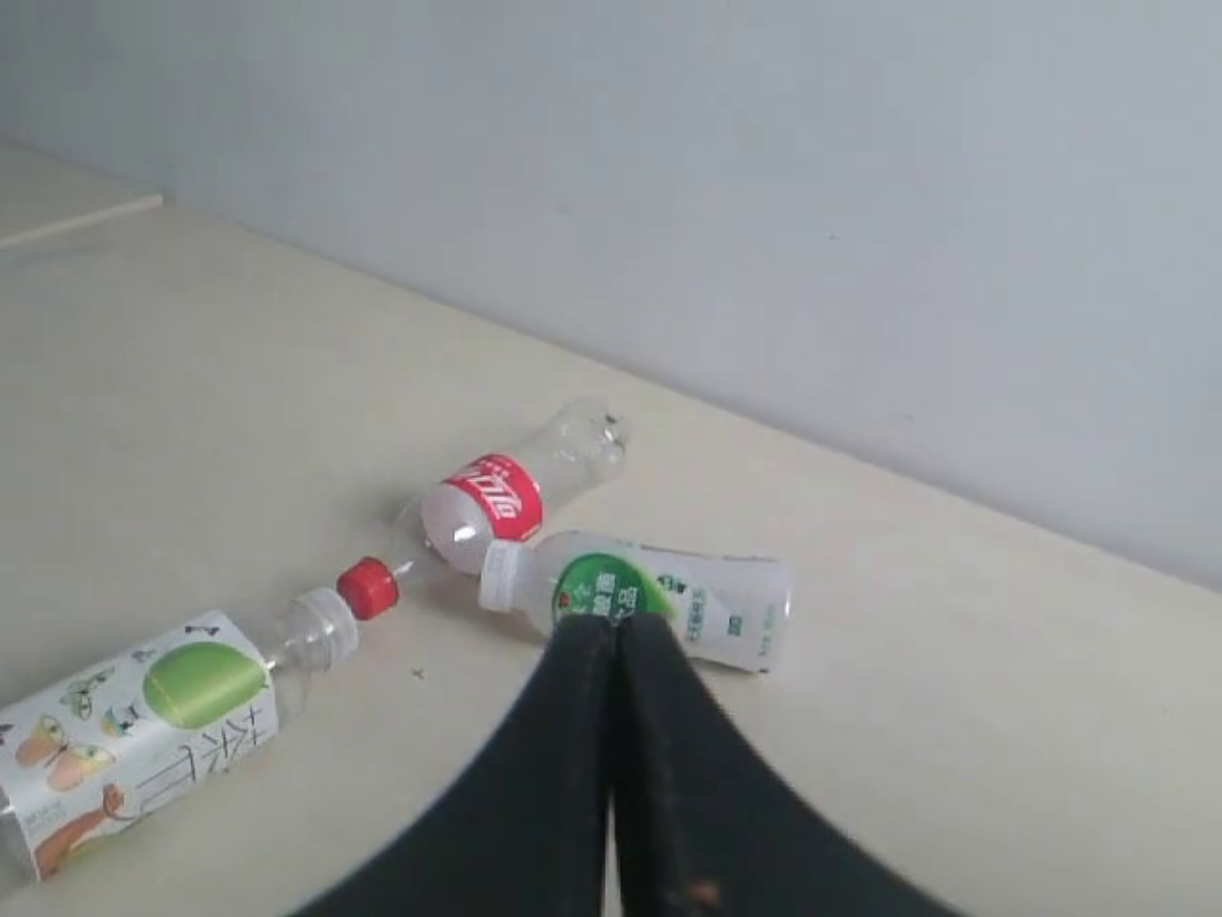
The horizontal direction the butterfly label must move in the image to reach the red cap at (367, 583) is right.
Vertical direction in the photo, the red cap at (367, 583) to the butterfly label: down.
